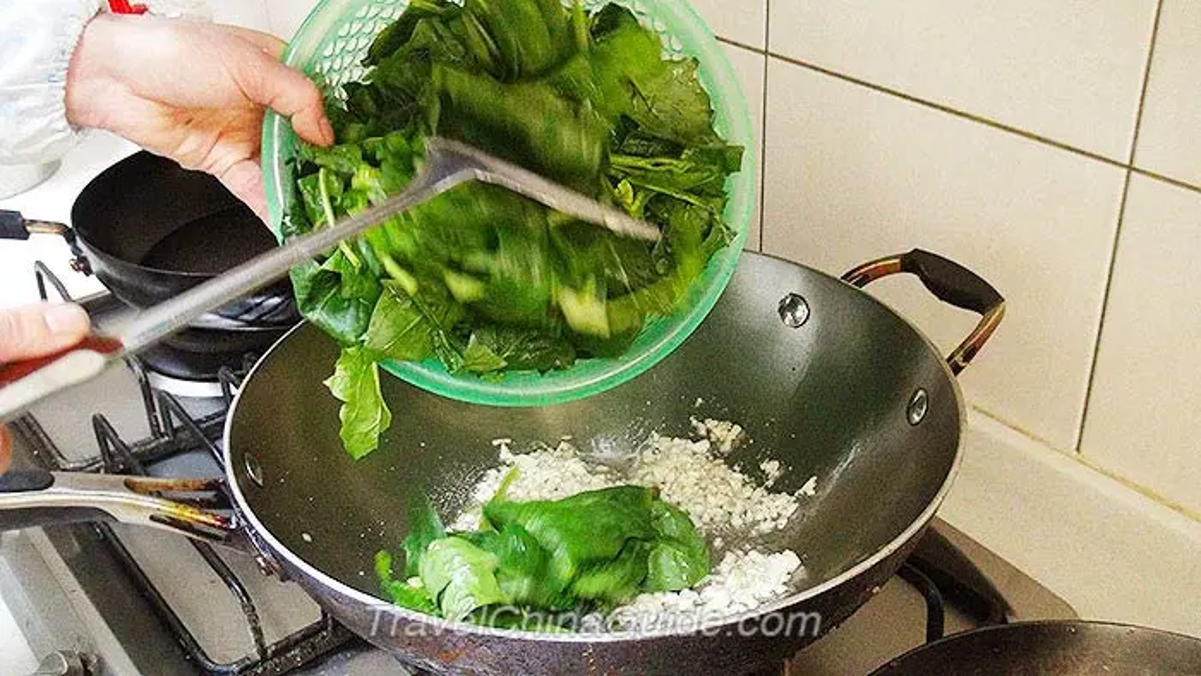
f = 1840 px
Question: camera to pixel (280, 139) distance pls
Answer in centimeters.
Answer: 87.9

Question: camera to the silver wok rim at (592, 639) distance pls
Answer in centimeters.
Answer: 73.5

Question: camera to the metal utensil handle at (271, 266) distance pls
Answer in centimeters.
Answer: 71.9

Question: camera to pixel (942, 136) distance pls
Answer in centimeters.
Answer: 91.0

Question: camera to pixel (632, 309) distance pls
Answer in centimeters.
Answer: 83.2

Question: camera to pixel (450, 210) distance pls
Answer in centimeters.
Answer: 80.4

